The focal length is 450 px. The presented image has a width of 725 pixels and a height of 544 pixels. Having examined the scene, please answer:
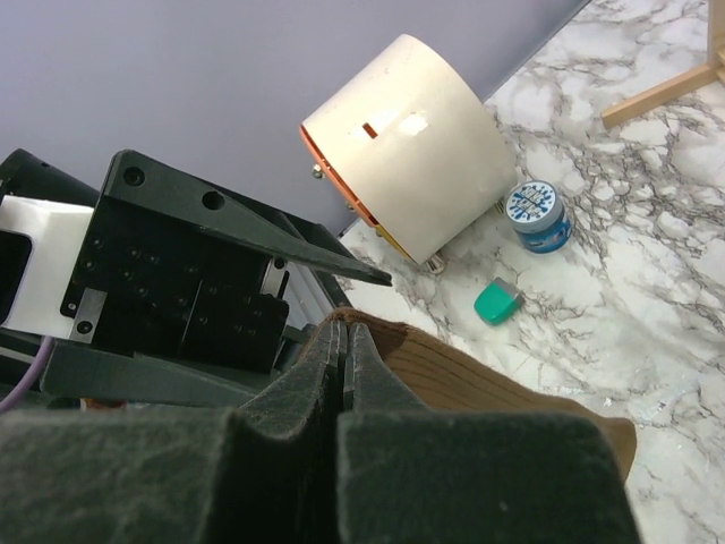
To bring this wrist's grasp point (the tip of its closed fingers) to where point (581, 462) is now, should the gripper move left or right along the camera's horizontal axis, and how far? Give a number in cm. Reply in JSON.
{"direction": "right", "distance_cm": 2.1}

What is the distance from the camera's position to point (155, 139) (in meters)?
0.617

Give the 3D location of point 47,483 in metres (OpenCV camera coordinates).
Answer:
(-0.022, 0.014, 0.030)

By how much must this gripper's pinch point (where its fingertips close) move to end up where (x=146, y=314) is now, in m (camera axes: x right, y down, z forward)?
(-0.087, -0.003, 0.038)

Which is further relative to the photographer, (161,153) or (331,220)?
(331,220)

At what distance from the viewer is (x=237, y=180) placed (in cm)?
70.5

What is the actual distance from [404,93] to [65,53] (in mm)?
406

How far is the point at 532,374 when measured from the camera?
0.507 m

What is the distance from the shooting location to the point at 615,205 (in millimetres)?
542

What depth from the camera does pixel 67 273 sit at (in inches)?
7.14

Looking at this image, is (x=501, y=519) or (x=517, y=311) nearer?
(x=501, y=519)

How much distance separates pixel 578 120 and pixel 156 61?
57.9 centimetres

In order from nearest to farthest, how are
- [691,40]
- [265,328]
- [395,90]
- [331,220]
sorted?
1. [265,328]
2. [395,90]
3. [691,40]
4. [331,220]

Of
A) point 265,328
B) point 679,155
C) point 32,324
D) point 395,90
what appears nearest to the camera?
point 32,324

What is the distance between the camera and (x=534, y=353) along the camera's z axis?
1.697 feet

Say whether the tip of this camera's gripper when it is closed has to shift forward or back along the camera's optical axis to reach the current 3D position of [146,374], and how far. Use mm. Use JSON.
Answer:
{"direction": "forward", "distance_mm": 29}

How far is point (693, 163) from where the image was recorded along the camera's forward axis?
51.2cm

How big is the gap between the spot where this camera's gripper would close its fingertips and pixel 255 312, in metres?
0.080

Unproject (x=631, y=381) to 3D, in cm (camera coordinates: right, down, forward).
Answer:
(27.1, 10.8, 44.8)

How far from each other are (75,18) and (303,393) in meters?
0.617

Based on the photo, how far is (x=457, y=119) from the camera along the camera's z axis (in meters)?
0.469

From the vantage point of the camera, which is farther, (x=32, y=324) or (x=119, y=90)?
(x=119, y=90)

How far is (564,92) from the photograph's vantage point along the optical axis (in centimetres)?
66.9

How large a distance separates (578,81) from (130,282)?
0.703m

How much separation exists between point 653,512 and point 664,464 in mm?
47

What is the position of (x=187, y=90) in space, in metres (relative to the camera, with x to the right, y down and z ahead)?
(-0.242, -0.251, 0.597)

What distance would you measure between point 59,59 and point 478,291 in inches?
23.19
